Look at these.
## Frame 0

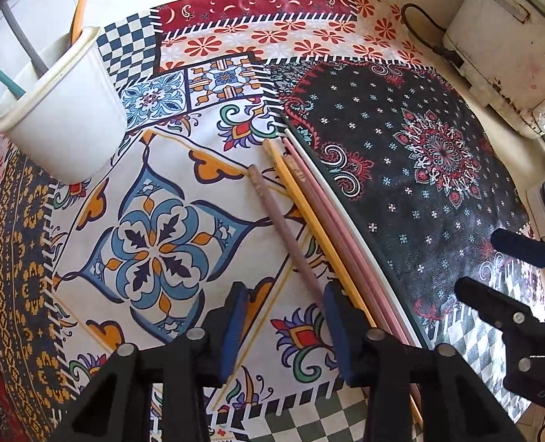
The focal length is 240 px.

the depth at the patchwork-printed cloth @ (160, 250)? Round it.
5 inches
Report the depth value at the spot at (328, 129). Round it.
7 inches
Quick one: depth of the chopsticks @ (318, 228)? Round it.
5 inches
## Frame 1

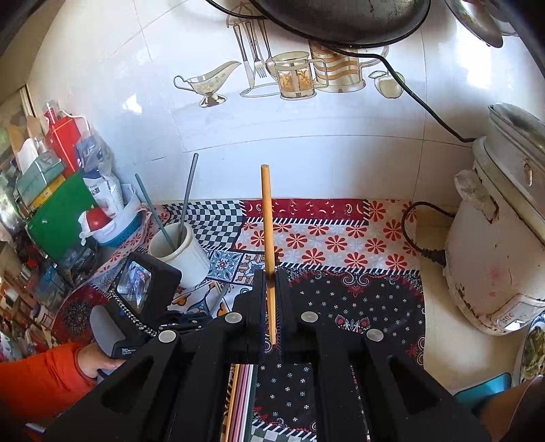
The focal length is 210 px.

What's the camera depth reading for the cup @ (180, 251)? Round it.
12 inches
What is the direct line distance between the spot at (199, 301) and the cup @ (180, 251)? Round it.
4 inches
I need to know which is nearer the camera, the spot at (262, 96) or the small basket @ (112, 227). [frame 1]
The spot at (262, 96)
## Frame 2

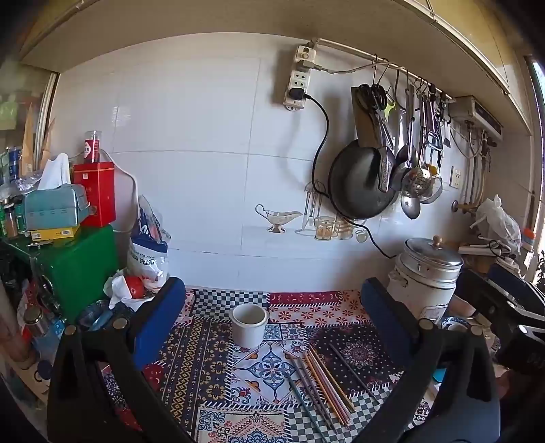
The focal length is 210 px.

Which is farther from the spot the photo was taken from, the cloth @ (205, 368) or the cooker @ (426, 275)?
The cooker
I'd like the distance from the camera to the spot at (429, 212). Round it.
26 inches
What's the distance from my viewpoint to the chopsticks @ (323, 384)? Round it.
14 inches
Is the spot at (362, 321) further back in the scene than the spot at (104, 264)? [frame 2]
Yes
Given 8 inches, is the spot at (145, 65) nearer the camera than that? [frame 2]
No
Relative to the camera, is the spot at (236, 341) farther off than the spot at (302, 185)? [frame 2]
No
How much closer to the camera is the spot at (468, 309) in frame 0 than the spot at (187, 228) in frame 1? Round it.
8 inches
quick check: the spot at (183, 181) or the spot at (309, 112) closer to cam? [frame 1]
The spot at (309, 112)
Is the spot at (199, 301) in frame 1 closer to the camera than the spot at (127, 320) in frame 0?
No
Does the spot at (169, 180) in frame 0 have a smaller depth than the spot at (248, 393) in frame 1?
Yes
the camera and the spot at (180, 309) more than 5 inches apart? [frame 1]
Yes
